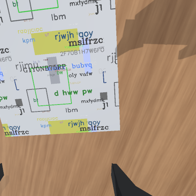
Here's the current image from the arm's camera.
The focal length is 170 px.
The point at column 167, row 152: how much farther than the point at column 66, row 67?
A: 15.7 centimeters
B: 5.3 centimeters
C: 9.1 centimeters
B: 5.3 centimeters
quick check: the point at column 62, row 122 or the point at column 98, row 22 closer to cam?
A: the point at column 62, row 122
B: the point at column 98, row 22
B: the point at column 98, row 22
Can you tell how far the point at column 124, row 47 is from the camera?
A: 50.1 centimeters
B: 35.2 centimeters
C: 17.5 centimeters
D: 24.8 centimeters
D: 24.8 centimeters
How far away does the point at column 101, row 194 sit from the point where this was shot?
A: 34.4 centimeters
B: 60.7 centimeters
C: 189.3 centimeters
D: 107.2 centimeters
A: 34.4 centimeters
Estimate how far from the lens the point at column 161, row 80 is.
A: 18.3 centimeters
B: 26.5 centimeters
B: 26.5 centimeters
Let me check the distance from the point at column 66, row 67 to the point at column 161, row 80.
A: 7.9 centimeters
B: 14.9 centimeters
B: 14.9 centimeters
